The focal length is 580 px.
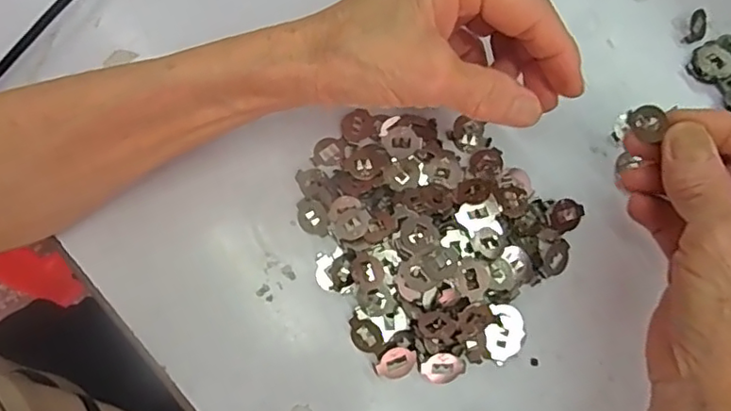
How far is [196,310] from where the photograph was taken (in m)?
0.282

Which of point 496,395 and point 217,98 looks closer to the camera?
point 217,98

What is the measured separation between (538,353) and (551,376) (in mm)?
12

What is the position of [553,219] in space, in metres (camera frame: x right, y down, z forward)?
(0.096, 0.007, 0.305)

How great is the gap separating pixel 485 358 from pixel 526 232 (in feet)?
0.219

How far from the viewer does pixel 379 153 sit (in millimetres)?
301

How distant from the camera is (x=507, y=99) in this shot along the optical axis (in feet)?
0.839

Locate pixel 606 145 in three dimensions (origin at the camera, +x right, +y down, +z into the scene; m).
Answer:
(0.130, -0.033, 0.322)

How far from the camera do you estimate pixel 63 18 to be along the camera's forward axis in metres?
0.316

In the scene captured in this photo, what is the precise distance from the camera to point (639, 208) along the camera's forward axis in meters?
0.275

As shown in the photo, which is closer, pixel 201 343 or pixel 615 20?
pixel 201 343

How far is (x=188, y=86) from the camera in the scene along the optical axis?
247 mm

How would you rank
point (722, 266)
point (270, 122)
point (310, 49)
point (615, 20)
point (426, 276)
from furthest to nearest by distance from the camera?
point (615, 20) > point (270, 122) > point (426, 276) > point (310, 49) > point (722, 266)

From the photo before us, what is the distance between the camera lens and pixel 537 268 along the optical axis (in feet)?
0.976

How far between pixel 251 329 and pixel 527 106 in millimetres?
166

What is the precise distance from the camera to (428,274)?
0.896 feet

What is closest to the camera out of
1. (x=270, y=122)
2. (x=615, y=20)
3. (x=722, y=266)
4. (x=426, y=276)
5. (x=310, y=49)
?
(x=722, y=266)

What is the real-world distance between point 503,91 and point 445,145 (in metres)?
0.061

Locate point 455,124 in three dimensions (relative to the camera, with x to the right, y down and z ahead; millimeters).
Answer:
(48, -44, 316)

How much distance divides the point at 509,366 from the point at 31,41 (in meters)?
0.301

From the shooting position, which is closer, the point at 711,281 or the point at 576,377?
the point at 711,281

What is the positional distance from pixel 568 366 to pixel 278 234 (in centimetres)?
15.5

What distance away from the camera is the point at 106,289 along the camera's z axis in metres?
0.279
